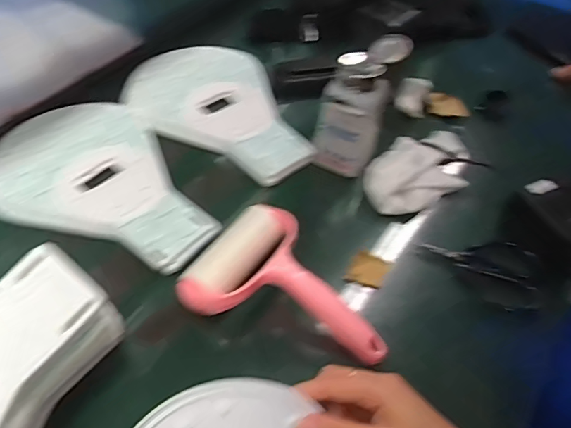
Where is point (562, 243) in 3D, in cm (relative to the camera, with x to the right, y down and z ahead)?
(27.0, 2.8, 47.2)

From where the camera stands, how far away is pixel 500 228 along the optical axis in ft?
1.639

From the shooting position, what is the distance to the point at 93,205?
19.39 inches

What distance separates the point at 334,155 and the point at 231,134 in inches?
4.97

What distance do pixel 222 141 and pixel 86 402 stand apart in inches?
11.84

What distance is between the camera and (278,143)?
556mm

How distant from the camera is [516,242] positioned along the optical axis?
494 mm

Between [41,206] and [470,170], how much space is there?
46.1 cm

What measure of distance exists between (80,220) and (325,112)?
0.885 feet

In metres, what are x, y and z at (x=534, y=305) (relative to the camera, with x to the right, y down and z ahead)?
(0.231, 0.085, 0.452)

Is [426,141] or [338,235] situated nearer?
[426,141]

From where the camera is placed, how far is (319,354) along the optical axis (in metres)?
0.439

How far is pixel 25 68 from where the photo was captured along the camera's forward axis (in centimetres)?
66.1

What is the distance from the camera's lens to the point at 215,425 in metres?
0.320

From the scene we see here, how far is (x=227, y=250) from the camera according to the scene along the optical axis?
0.425 m

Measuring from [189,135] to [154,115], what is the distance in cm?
5.4

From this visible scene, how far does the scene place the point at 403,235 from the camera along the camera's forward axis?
1.989 ft

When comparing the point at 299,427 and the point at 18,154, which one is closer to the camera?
the point at 299,427

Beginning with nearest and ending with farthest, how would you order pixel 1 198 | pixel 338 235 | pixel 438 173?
pixel 1 198 → pixel 438 173 → pixel 338 235

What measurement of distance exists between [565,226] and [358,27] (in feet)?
0.992

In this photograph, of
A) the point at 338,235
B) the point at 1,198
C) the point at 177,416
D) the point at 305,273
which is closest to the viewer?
the point at 177,416

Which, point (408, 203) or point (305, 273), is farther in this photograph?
point (408, 203)

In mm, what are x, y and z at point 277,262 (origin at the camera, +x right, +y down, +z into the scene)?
(-7, 41, 409)
